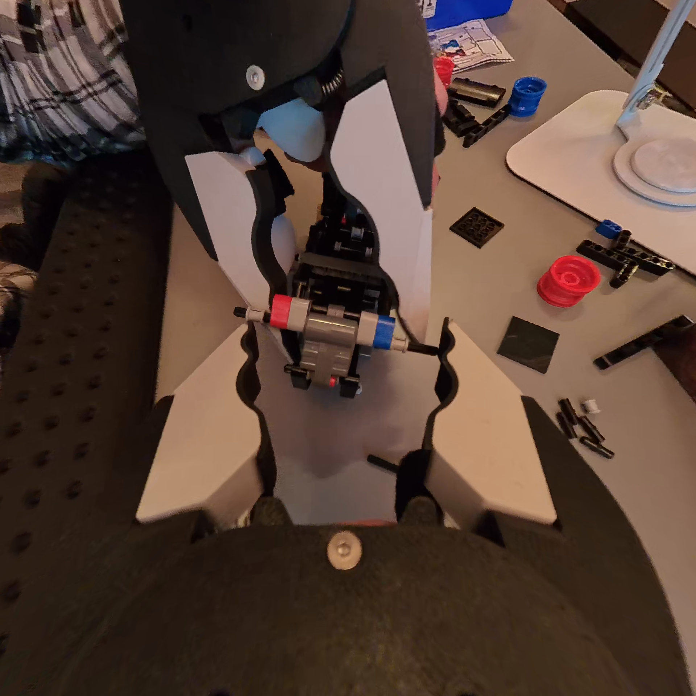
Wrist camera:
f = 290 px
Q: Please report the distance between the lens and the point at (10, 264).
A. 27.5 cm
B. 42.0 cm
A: A.
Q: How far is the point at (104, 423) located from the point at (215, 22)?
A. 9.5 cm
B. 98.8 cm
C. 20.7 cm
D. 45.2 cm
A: C.
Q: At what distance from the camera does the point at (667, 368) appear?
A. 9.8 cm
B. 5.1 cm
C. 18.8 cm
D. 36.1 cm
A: C.
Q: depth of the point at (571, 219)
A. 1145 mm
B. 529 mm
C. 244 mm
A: C.
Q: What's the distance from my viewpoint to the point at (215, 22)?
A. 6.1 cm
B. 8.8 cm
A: B.
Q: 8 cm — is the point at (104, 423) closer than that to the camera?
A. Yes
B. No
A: B.
